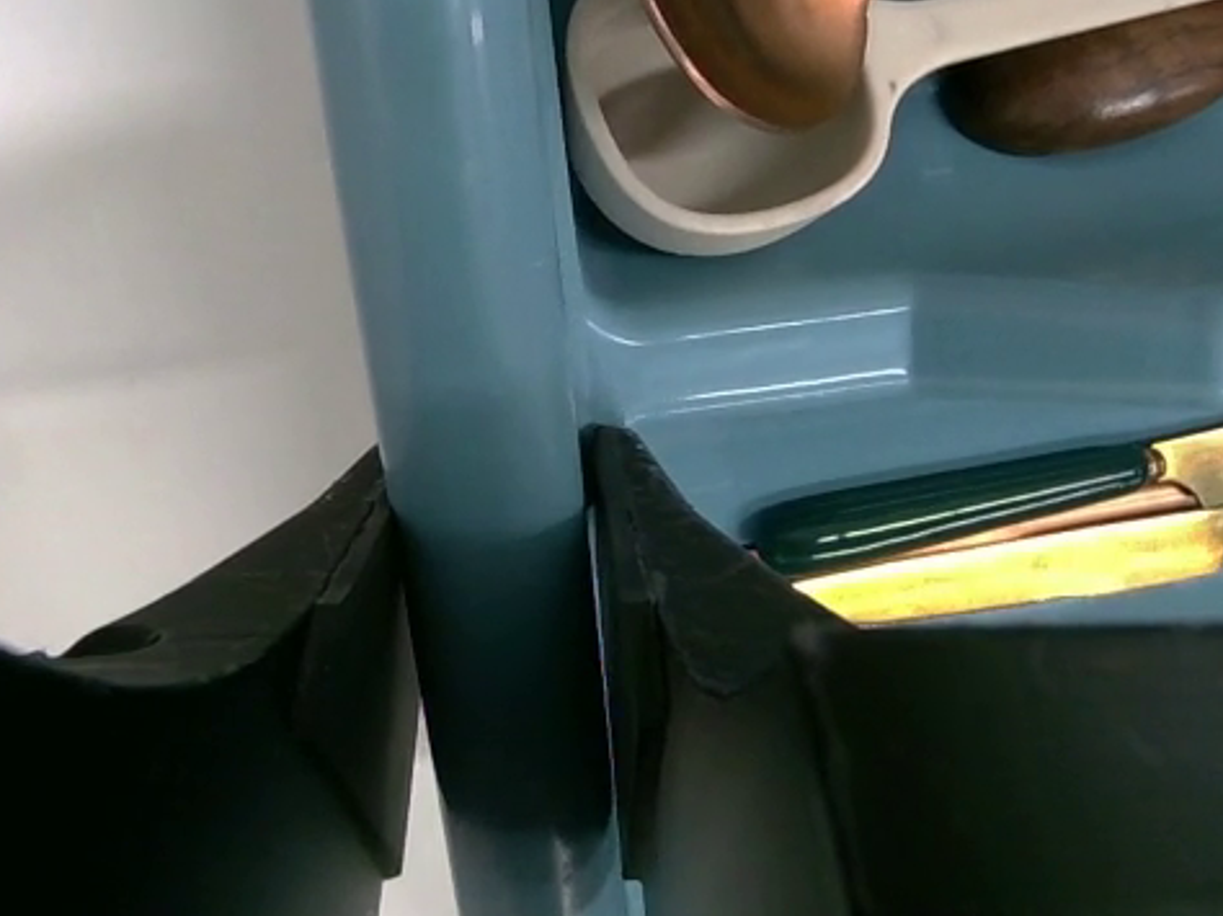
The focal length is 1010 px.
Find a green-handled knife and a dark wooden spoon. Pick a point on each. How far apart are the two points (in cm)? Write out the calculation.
Green-handled knife: at (981, 509), depth ~ 19.2 cm
Dark wooden spoon: at (1126, 73), depth ~ 16.4 cm
Gap in the image plane ~ 7.7 cm
Depth gap = 19.2 - 16.4 = 2.8 cm
Distance = sqrt(gap in the image plane**2 + depth gap**2) = sqrt(7.7**2 + 2.8**2) = 8.2 cm
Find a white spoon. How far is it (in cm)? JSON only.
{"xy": [710, 171], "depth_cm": 15.8}
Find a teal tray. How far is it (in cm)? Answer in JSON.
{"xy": [460, 145], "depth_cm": 9.7}
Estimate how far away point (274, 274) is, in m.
0.188
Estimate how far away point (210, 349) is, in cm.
19.1
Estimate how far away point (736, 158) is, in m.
0.158
